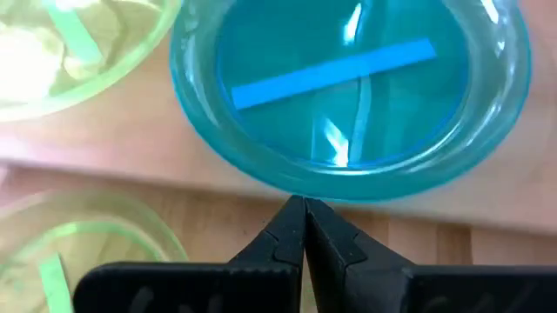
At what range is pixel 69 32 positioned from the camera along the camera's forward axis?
0.155m

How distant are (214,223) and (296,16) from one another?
120 mm

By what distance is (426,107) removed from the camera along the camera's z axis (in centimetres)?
12.5

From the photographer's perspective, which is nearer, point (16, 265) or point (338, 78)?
point (338, 78)

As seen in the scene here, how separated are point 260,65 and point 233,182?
0.059 meters

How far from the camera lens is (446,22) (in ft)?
0.426

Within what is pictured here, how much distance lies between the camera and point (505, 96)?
12.1 centimetres

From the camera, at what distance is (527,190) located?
115 mm

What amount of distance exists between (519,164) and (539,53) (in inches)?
2.38

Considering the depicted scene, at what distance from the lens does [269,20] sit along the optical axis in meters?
0.143

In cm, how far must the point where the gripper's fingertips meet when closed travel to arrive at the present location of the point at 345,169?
2.6

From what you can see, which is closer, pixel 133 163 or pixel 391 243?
pixel 133 163

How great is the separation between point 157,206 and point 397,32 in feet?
0.522

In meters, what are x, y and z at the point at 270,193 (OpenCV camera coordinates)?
(-0.004, 0.015, 0.122)

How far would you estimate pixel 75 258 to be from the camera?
0.524 ft

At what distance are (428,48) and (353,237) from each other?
0.348ft

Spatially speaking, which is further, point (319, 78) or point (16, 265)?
point (16, 265)

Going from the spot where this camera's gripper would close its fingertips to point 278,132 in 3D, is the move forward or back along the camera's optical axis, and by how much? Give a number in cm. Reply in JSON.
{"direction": "forward", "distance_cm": 2.0}

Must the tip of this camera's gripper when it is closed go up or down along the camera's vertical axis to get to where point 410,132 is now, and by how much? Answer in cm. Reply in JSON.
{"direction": "up", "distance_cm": 3.1}

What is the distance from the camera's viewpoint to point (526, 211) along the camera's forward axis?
11.2 cm

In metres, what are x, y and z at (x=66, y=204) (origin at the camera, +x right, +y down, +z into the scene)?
(-0.130, 0.028, 0.170)

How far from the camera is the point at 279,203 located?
0.163 metres

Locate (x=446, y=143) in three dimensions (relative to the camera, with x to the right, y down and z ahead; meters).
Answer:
(0.071, -0.007, 0.119)

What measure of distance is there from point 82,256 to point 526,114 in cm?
23.9

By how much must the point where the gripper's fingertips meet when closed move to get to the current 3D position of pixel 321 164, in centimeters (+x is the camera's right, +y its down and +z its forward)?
(0.8, -1.7, 1.4)
